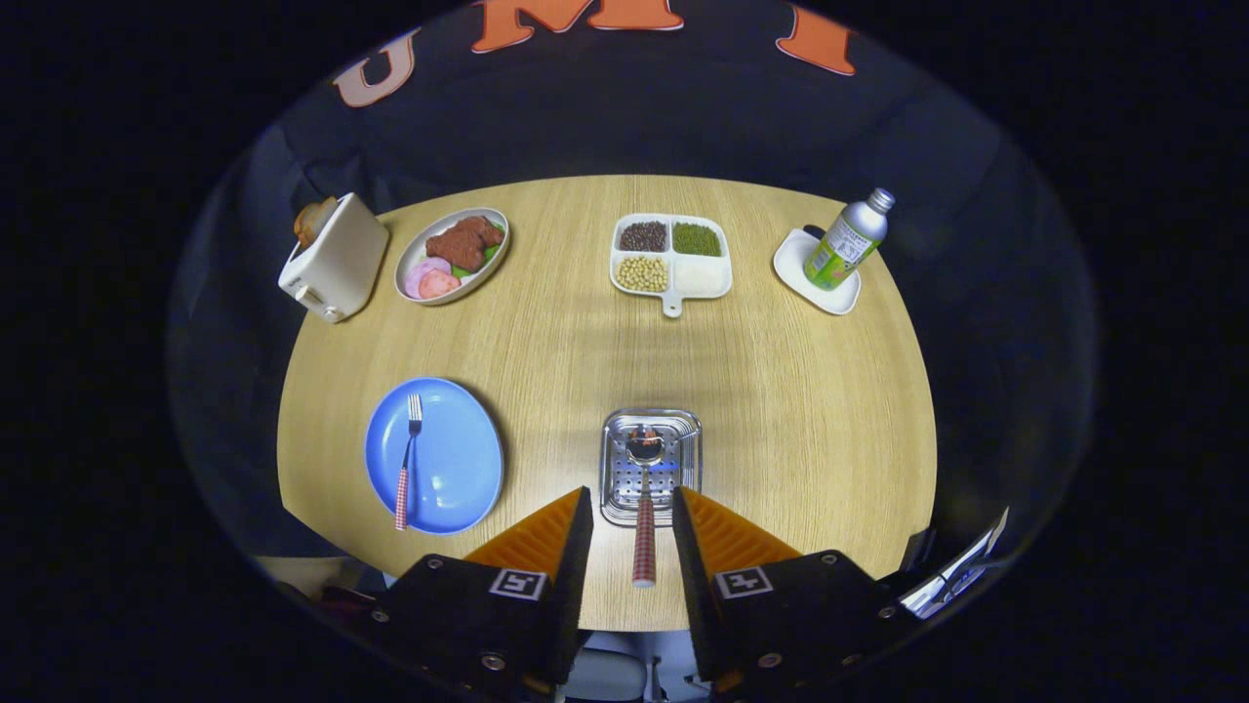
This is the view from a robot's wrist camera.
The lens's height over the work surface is 327 millimetres.
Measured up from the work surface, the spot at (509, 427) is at 0 millimetres.
